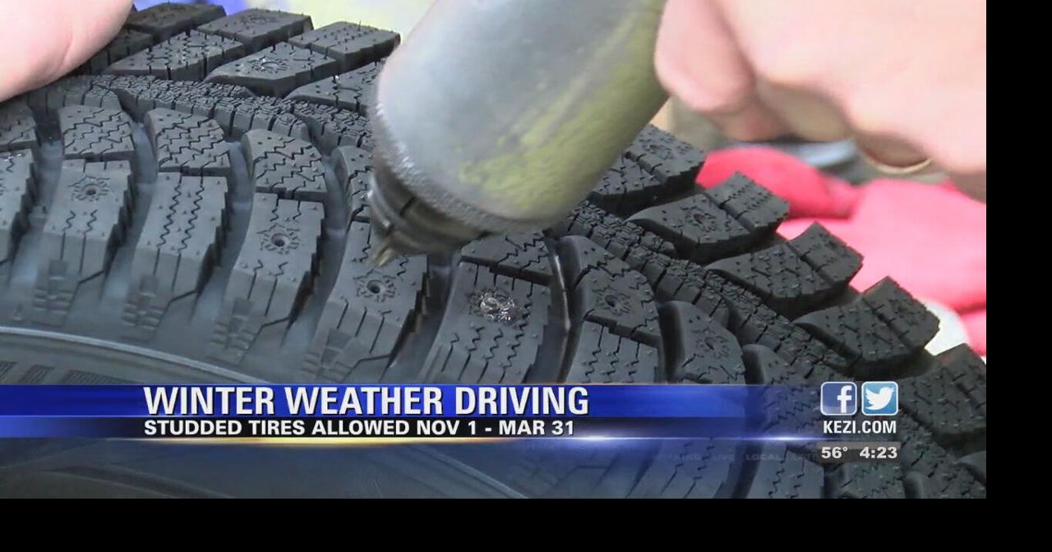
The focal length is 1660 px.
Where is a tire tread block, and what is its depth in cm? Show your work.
Location: (267, 271)
Endpoints: (228, 360), (301, 202)
Apparent size = sqrt((301 - 228)**2 + (360 - 202)**2) = 174 px
Physical size ~ 6.0 cm
Distance = focal length * physical size / apparent size = 1660 * 6.0 / 174 = 57.2 cm
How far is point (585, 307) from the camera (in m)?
0.588
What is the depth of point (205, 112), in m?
0.628
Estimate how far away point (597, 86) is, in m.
0.495
